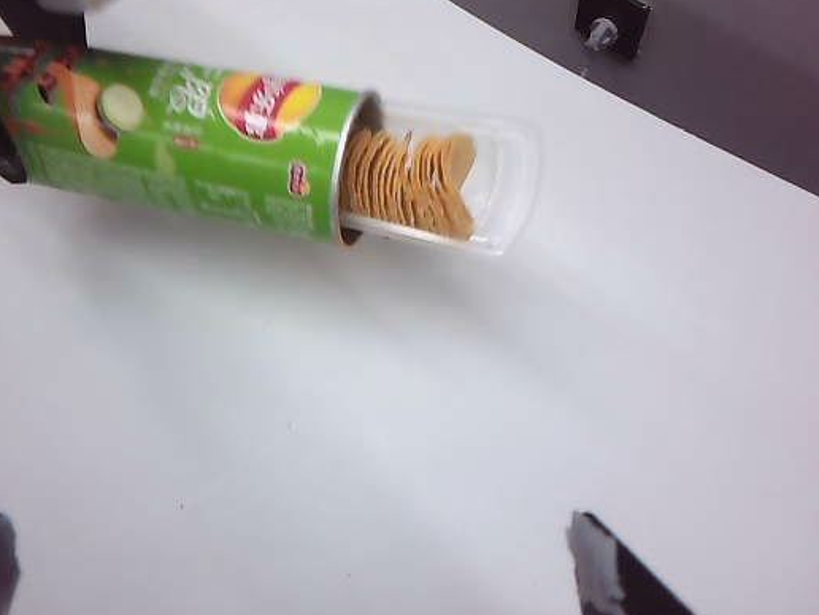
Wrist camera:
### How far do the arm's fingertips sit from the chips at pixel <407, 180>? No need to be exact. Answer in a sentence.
The distance separating the chips at pixel <407, 180> from the fingertips is 18 centimeters.

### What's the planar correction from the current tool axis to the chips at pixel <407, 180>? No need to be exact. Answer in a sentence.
The sideways and vertical offset from the gripper's axis to the chips at pixel <407, 180> is 2 centimeters to the right and 4 centimeters down.

